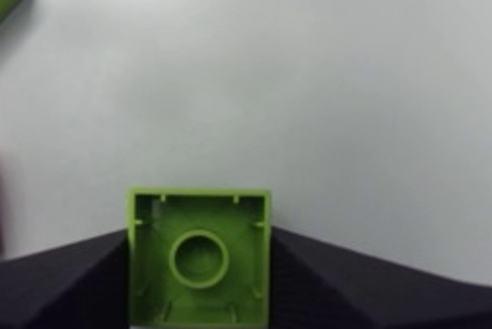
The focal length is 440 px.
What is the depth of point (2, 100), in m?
0.12
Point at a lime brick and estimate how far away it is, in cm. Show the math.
Position in the image: (201, 255)
Endpoints: (199, 189), (199, 328)
Apparent size = 328 - 189 = 139 px
Actual size ≈ 3.3 cm
Distance from the camera = focal length · actual size / apparent size = 440 · 3.3 / 139 = 10.4 cm
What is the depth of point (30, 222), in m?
0.12
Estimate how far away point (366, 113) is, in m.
0.12
